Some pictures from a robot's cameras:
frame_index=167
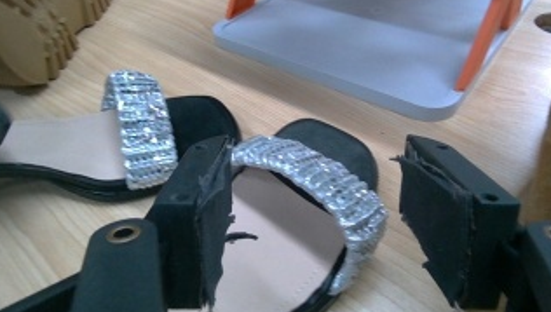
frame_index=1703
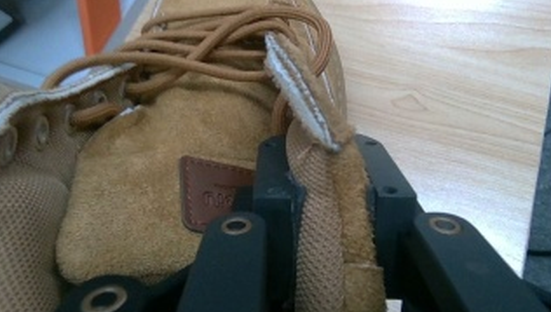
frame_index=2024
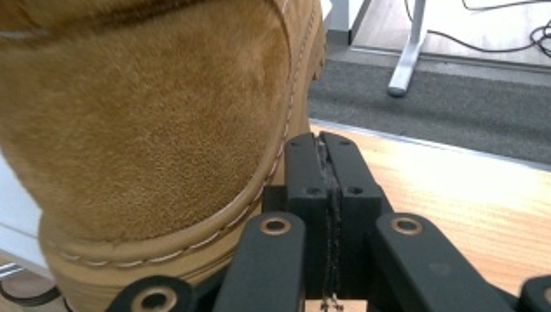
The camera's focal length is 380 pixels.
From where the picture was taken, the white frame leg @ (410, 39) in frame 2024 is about 158.8 centimetres away.
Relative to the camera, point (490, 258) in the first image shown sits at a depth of 7.2 centimetres.
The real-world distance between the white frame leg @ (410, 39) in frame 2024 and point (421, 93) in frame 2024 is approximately 31.0 centimetres.
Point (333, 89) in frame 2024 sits 149.3 centimetres from the camera.
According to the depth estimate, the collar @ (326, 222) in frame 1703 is 7.8 centimetres from the camera.
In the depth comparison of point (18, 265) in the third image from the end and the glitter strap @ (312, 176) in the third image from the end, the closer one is the glitter strap @ (312, 176) in the third image from the end.
